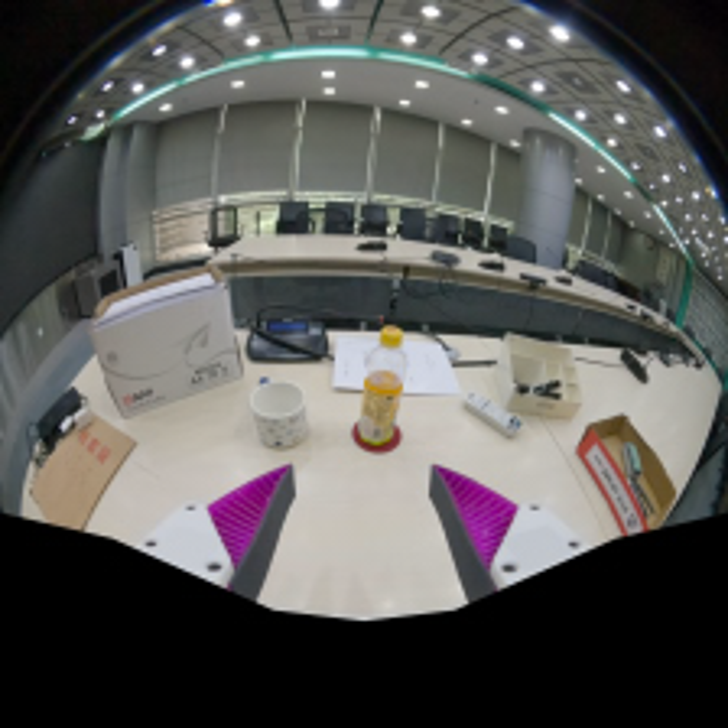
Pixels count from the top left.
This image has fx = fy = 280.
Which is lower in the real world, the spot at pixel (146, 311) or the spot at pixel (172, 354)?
spot at pixel (172, 354)
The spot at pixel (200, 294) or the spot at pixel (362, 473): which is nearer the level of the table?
spot at pixel (362, 473)
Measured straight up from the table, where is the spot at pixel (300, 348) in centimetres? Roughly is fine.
3
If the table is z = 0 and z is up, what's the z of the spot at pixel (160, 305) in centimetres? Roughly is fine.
22
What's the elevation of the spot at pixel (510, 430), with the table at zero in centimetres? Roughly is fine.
2
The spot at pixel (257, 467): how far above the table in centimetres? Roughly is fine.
0
